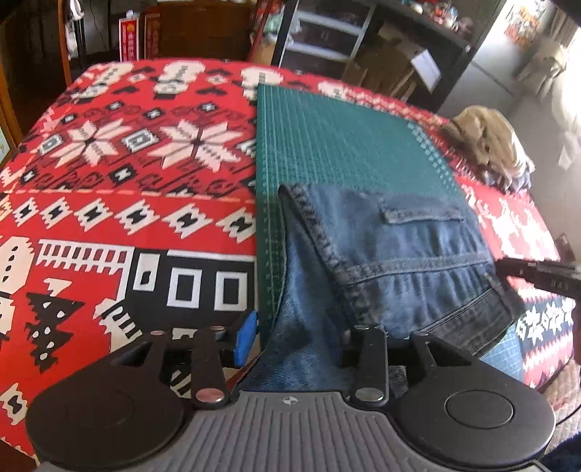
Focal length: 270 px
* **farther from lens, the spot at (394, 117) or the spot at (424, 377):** The spot at (394, 117).
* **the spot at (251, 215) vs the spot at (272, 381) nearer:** The spot at (272, 381).
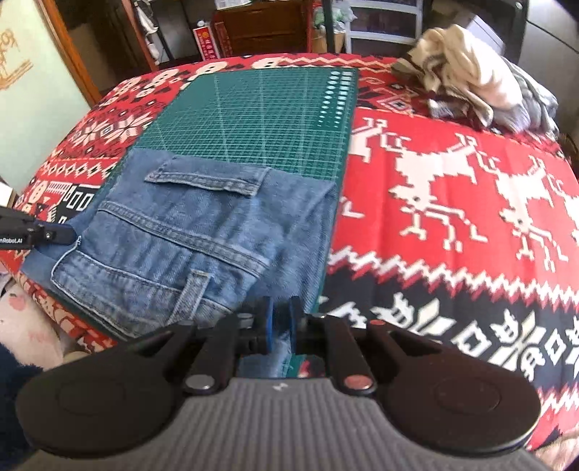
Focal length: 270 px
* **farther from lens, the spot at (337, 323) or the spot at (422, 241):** The spot at (422, 241).
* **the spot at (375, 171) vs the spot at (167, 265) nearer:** The spot at (167, 265).
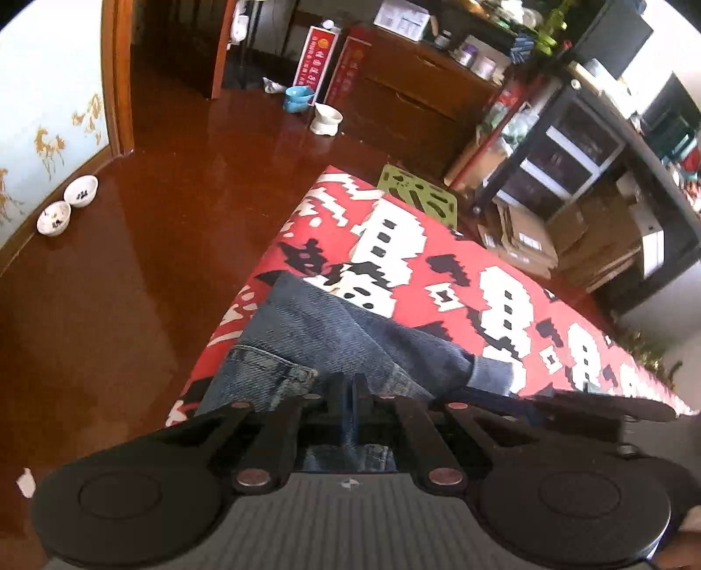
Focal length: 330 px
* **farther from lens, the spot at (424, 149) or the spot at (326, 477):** The spot at (424, 149).
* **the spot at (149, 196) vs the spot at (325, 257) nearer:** The spot at (325, 257).
